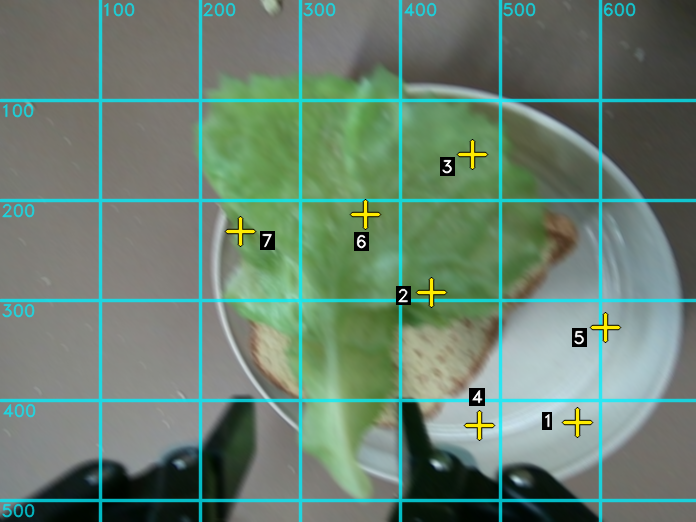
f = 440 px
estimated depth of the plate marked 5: 180 millimeters
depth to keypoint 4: 228 millimeters
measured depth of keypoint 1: 197 millimeters
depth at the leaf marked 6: 145 millimeters
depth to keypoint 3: 145 millimeters
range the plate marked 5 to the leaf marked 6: 115 millimeters
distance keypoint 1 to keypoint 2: 107 millimeters
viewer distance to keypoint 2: 154 millimeters
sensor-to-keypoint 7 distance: 163 millimeters
